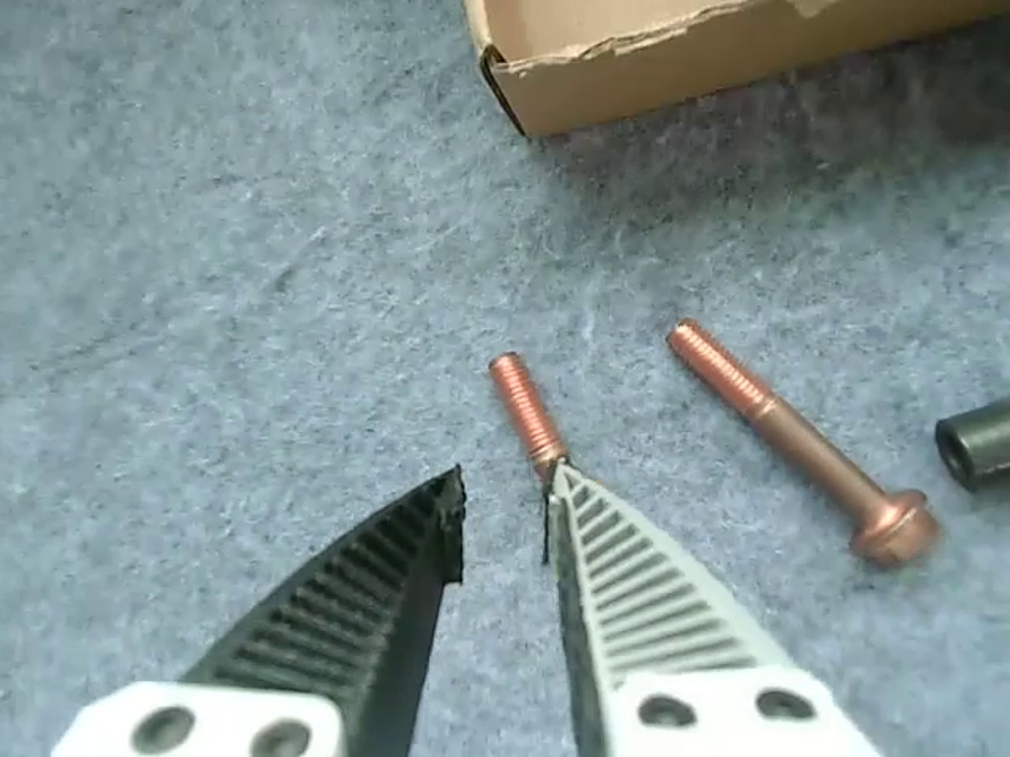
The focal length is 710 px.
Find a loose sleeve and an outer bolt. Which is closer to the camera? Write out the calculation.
Loose sleeve: at (979, 443), depth ≈ 15.4 cm
Outer bolt: at (524, 413), depth ≈ 18.5 cm
Comparison: 15.4 < 18.5
Answer: loose sleeve
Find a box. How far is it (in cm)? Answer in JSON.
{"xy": [632, 71], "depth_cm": 14.8}
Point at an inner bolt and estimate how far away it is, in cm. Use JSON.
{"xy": [781, 443], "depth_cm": 16.8}
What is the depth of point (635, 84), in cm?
15.7
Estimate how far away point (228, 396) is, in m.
0.212
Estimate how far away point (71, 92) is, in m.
0.221
